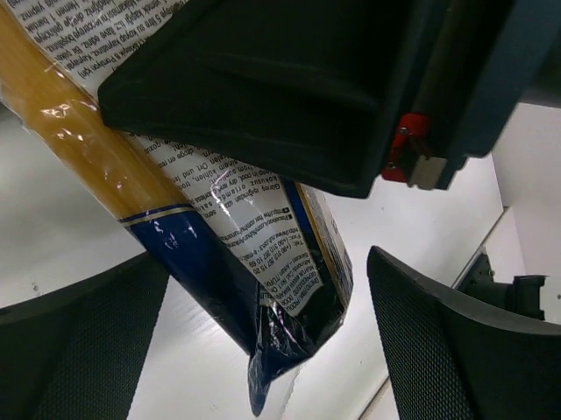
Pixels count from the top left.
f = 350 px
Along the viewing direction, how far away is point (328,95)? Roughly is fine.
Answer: The camera is 8 cm from point (328,95).
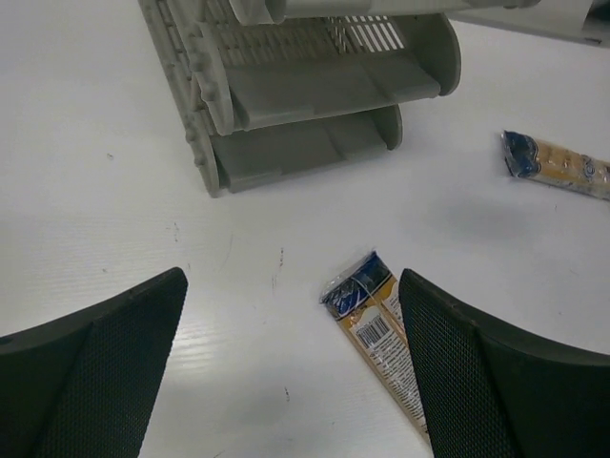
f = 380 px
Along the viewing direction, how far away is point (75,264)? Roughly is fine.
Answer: The camera is 32 cm from point (75,264).
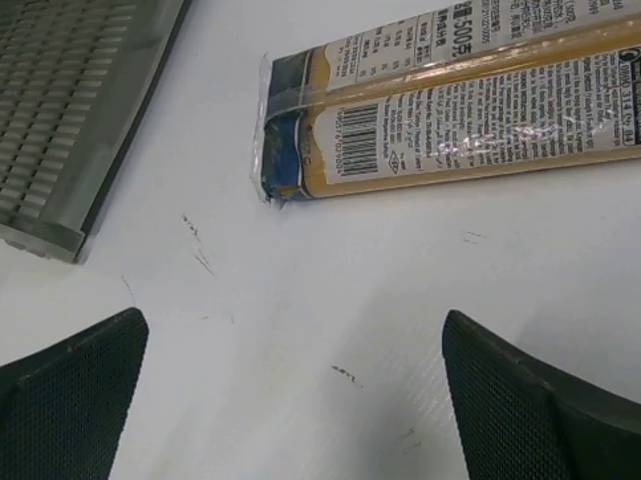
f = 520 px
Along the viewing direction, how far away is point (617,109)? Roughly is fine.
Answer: The camera is 18 cm from point (617,109).
